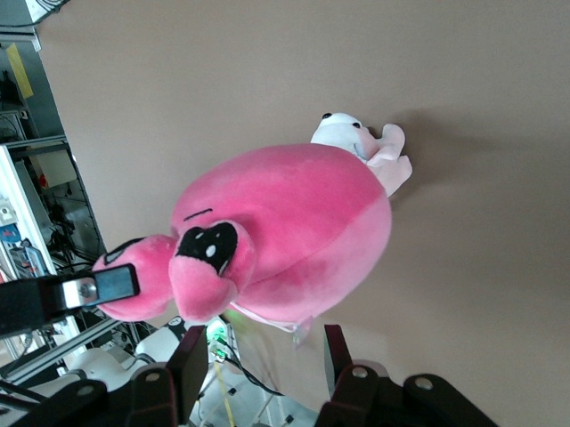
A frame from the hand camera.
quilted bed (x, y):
quilted bed not visible
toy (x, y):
(285, 231)
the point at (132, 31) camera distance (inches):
34.8
